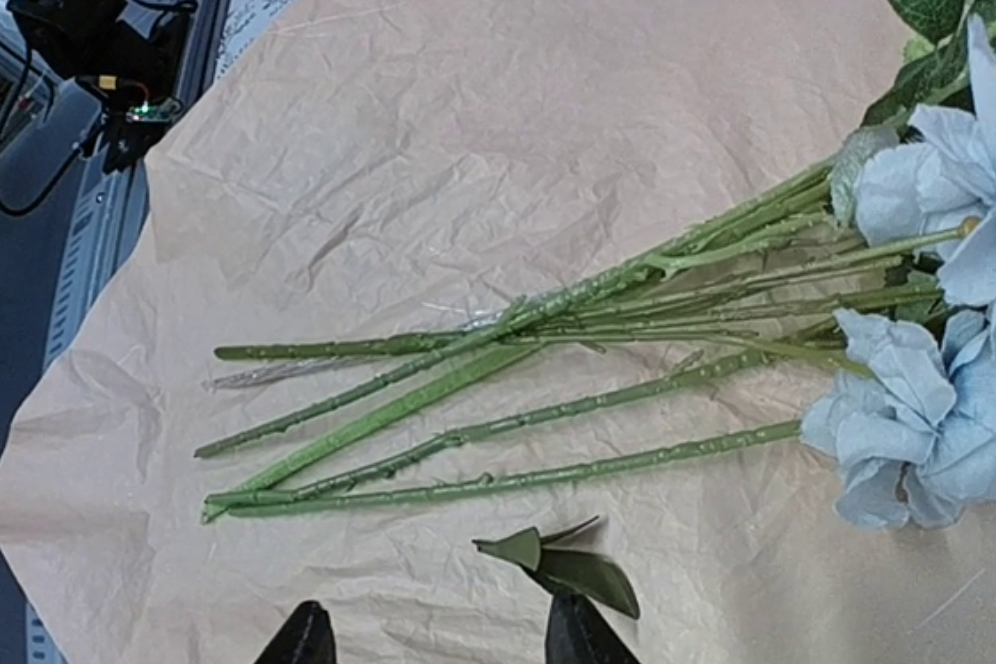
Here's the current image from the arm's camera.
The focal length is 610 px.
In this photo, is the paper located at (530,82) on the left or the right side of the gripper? right
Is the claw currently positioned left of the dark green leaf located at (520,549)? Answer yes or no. Yes
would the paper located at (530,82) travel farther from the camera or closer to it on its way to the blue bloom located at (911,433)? closer
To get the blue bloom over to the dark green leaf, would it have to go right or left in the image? left
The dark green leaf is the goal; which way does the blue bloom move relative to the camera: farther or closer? farther
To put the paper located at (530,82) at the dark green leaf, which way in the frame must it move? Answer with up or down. down
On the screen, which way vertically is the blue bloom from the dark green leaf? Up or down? up
